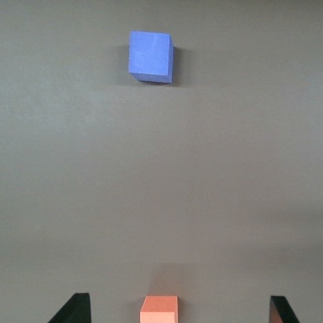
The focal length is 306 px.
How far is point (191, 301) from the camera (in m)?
0.584
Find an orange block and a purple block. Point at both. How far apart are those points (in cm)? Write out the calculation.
Orange block: at (159, 320), depth ≈ 52.8 cm
Purple block: at (151, 56), depth ≈ 45.9 cm
Offset in the image plane ≈ 43.0 cm
Depth offset = 52.8 − 45.9 = 6.9 cm
Distance = √(offset in the image plane² + depth offset²) = √(43.0² + 6.9²) = 43.6 cm
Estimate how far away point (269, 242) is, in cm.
56.7
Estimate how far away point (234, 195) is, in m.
0.552
